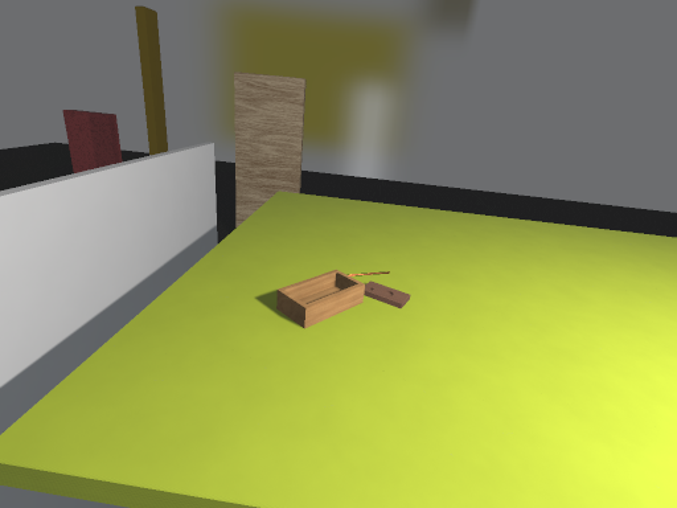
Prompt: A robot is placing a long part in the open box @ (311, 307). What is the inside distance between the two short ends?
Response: 9.8 cm

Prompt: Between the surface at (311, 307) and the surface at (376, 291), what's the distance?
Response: 13.3 cm

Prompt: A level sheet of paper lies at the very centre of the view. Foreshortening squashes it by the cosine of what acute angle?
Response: 67°

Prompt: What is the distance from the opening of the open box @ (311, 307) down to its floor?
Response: 2.4 cm

